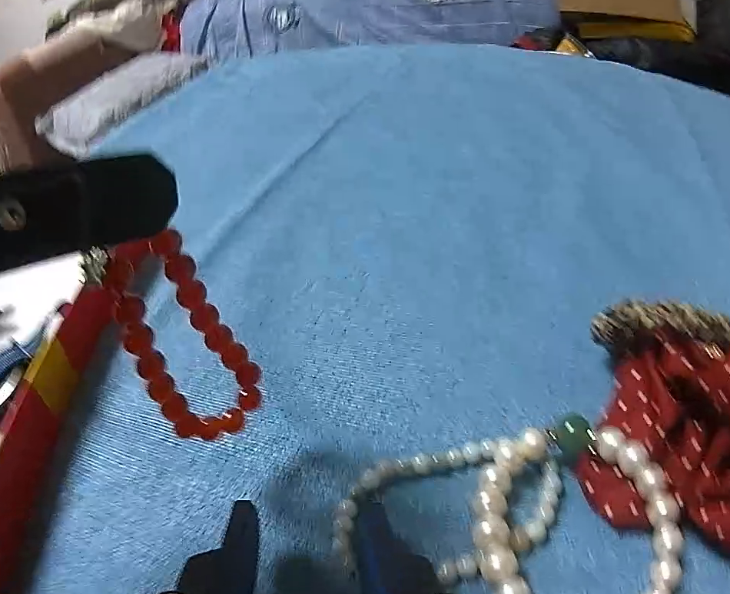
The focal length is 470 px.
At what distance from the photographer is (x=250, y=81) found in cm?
49.7

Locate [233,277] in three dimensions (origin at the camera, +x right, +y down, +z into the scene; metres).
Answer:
(-0.061, -0.010, 0.216)

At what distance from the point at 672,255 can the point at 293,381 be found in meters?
0.191

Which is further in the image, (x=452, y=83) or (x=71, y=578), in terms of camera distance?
(x=452, y=83)

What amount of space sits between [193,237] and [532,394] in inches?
7.58

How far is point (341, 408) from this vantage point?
0.154 metres

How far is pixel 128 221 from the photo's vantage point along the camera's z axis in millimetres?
80

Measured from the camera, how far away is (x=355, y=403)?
0.508 ft

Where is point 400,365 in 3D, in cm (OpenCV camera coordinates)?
(1.3, 2.4, 16.5)

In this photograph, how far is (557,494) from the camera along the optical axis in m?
0.121

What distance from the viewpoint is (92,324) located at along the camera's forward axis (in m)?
0.187

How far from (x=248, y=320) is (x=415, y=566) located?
131 mm

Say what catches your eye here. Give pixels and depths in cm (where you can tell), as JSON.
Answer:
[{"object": "pearl necklace", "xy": [510, 522]}, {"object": "red box", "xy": [3, 476], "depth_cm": 12.0}, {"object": "bracelet", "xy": [197, 353]}]

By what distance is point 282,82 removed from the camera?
1.542ft

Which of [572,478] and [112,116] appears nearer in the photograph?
[572,478]

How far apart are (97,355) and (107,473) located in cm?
6.6

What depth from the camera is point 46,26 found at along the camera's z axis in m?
2.101

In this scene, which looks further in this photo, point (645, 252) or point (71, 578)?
point (645, 252)
